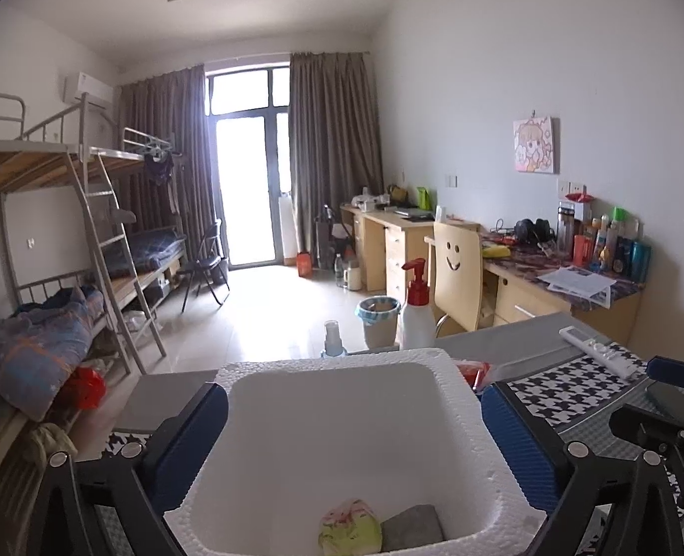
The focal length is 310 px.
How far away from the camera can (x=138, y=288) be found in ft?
5.68

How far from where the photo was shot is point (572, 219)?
3.252 ft

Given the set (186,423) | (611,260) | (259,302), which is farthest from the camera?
(259,302)

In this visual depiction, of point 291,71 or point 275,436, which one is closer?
point 275,436

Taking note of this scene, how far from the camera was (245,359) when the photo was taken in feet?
6.12

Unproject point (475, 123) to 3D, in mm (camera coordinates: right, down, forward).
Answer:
(878, -1054, 1743)

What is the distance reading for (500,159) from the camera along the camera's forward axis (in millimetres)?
1590

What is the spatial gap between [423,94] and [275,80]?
2.05 m

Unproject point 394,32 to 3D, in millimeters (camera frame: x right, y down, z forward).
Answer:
(530, -2693, 2536)

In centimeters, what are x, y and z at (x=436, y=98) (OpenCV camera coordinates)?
(75.6, -148.4, 213.4)

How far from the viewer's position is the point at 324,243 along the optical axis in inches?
131.78

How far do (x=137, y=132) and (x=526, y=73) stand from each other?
2.93 meters

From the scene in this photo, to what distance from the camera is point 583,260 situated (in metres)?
0.97

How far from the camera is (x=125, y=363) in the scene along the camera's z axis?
1641mm

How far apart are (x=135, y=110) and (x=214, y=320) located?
116.16 inches

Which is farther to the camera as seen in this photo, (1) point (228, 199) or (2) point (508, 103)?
(1) point (228, 199)

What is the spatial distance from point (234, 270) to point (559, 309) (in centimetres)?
373.2

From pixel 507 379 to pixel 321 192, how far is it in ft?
11.42

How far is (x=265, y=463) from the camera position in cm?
21.8

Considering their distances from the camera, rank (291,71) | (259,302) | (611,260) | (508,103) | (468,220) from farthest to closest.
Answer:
(291,71)
(259,302)
(468,220)
(508,103)
(611,260)

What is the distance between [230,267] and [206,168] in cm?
131.4

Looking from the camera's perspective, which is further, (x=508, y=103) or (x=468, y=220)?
(x=468, y=220)

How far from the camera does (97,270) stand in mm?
1444
